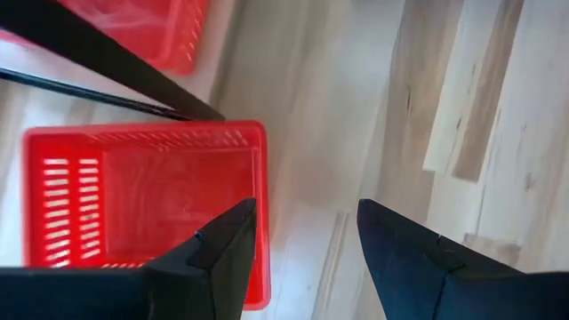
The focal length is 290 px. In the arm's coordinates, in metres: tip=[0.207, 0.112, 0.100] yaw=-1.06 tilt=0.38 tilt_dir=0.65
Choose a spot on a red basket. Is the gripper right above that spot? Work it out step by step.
Red basket: pixel (143, 209)
Where the gripper would land: (308, 192)
Error right in the picture ≈ -0.130 m
Error up in the picture ≈ -0.014 m
Picture right, in the arm's axes = (cos(yaw), sin(yaw)) = (cos(-1.06), sin(-1.06)) = (0.489, -0.872)
Picture up, in the arm's axes = (-sin(yaw), cos(yaw)) = (0.872, 0.489)
Move = error right × picture right + error up × picture up = -0.130 × (0.489, -0.872) + (-0.014) × (0.872, 0.489) = (-0.076, 0.107) m
Target = tip + move = (0.207, 0.112) + (-0.076, 0.107) = (0.131, 0.219) m
Length of the move = √((-0.076)² + 0.107²) = 0.131 m
Lined up (within 0.02 m)? 0.131 ≥ 0.02, so no
